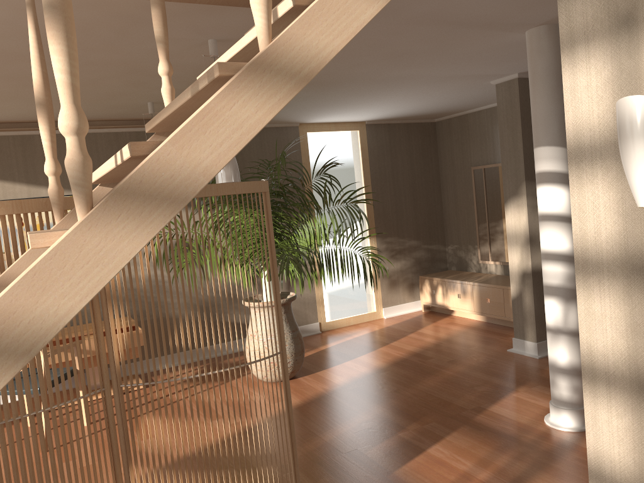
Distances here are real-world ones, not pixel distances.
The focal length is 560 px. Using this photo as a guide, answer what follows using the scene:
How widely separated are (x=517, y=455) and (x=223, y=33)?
284 centimetres

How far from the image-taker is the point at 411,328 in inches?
245

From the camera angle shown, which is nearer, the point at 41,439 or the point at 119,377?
the point at 41,439

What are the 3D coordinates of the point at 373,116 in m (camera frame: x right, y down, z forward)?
(0.58, -1.41, 6.32)

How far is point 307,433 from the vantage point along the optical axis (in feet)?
12.2

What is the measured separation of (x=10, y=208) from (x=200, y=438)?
1.16m

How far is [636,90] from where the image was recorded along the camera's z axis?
4.88 feet

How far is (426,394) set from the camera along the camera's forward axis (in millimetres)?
4181

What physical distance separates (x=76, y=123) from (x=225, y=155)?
295 mm

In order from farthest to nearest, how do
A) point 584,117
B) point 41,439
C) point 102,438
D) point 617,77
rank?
point 102,438, point 41,439, point 584,117, point 617,77

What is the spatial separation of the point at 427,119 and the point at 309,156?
1755 millimetres

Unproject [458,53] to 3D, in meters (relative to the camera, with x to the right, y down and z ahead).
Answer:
(0.90, -1.25, 3.70)

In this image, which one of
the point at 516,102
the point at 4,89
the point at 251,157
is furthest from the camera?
the point at 251,157

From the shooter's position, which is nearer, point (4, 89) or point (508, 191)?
point (4, 89)

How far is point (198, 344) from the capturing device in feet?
19.0

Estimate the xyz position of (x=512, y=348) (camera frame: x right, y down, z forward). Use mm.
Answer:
(1727, 974, 5064)

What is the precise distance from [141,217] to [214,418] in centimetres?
334

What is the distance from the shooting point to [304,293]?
636cm

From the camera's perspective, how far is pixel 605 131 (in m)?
1.58

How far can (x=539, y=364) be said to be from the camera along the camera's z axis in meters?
4.60

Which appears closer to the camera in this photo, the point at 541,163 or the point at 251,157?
the point at 541,163

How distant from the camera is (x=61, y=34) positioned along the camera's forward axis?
105cm

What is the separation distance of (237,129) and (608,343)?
4.10ft
